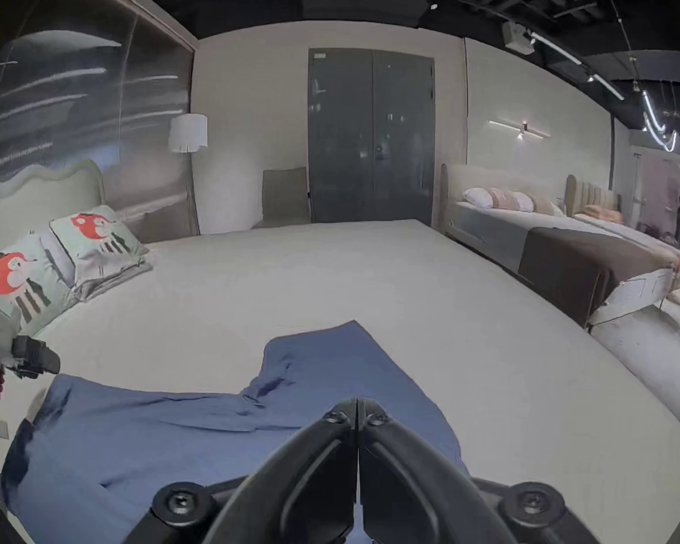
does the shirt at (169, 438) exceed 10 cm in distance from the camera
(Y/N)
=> Y
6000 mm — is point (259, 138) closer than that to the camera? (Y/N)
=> Y
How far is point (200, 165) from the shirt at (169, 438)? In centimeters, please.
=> I'd say 300.5 cm.
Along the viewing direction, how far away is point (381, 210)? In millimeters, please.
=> Looks like 2868 mm.
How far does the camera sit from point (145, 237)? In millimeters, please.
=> Its depth is about 1724 mm.
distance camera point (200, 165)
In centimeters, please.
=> About 246.0 cm.
